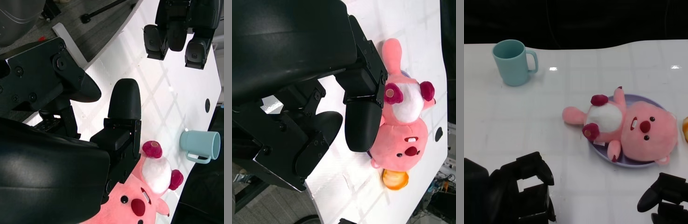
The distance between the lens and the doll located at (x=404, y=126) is 32 cm.
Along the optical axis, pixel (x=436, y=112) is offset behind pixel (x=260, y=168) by 55 cm.
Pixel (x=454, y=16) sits 71 cm from the camera.
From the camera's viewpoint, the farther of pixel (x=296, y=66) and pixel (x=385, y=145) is pixel (x=385, y=145).
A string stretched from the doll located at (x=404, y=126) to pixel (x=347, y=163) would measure 14 cm.
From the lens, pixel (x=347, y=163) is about 38 cm away.
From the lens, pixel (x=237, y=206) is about 89 cm away.
